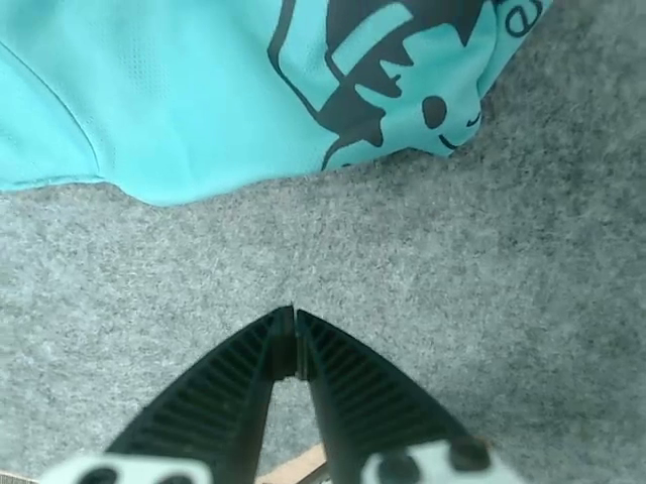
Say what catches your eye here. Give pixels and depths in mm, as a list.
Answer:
- table (505, 273): 201 mm
- bunched shirt (203, 91): 148 mm

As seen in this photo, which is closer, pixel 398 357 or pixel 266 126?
pixel 266 126

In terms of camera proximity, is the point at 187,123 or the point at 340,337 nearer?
the point at 340,337

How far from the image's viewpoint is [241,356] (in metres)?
0.107

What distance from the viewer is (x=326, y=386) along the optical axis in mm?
98

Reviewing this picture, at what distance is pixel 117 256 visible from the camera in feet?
0.658

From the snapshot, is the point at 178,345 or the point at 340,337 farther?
the point at 178,345

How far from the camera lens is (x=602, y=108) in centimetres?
17.8

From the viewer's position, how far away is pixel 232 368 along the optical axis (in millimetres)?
103

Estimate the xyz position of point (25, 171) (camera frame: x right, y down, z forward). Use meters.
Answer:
(-0.116, -0.028, 0.180)

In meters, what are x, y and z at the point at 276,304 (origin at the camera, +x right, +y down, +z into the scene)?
(-0.020, 0.028, 0.207)

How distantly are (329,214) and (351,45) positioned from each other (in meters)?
0.068

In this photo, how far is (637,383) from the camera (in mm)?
220

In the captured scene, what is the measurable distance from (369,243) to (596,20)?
118 mm

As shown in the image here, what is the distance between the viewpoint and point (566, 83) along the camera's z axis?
17.5 cm

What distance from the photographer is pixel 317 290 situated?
204 mm

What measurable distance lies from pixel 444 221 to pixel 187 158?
10.7 cm

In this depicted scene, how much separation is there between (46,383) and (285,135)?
0.181 metres
